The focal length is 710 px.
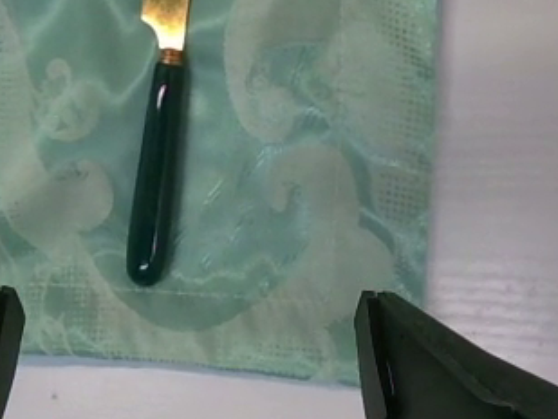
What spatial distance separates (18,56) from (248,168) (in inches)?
3.47

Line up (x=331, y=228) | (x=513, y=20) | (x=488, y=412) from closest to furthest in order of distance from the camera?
(x=488, y=412), (x=513, y=20), (x=331, y=228)

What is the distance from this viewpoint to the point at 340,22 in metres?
0.227

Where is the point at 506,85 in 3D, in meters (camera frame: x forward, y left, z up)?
(0.232, -0.072, 0.039)

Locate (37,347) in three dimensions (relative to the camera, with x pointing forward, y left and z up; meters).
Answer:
(0.264, 0.093, -0.053)

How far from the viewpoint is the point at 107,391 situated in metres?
0.281

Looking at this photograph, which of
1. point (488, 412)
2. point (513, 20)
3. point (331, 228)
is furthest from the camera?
point (331, 228)

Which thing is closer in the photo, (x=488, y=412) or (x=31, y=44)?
(x=488, y=412)

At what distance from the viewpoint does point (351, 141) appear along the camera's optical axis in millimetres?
239

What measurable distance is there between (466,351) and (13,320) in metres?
0.096

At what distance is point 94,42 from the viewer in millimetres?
234

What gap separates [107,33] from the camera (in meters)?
0.233

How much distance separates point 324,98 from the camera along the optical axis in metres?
0.235

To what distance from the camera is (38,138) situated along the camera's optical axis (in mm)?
245

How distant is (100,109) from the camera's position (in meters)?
0.240

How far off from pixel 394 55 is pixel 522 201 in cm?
6.5

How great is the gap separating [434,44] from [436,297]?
0.287ft

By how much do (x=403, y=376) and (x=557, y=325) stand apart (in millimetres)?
152

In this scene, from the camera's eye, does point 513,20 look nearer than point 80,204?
Yes

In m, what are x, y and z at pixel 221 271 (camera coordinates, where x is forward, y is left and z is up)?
(0.255, 0.021, -0.022)

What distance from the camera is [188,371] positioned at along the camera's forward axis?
0.275 metres

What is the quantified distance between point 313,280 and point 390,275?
0.088ft

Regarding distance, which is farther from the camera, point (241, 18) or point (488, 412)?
point (241, 18)
